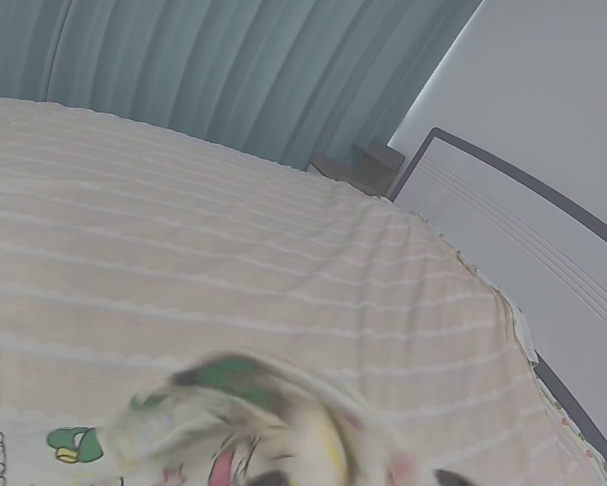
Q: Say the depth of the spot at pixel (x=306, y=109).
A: 157.0 cm
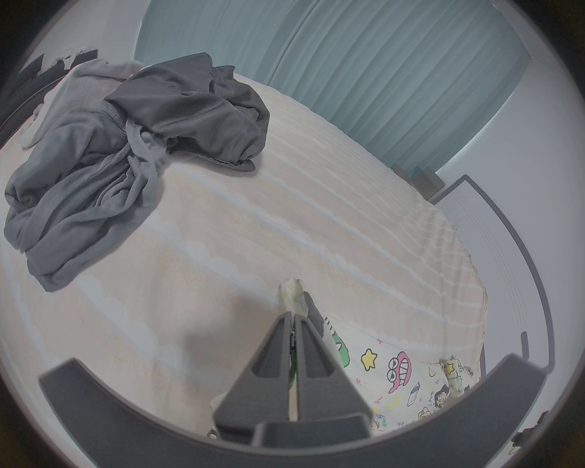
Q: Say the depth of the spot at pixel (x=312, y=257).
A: 18.1 cm
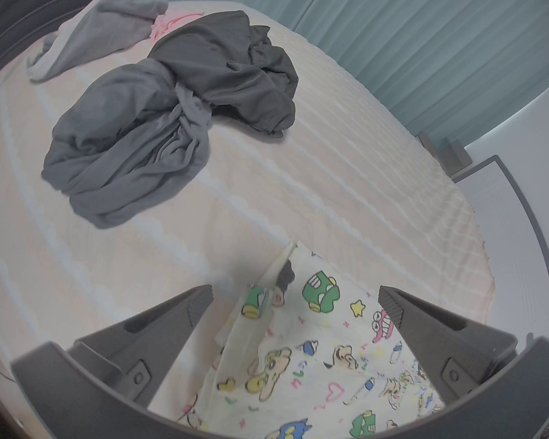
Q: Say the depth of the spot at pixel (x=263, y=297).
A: 15.4 cm
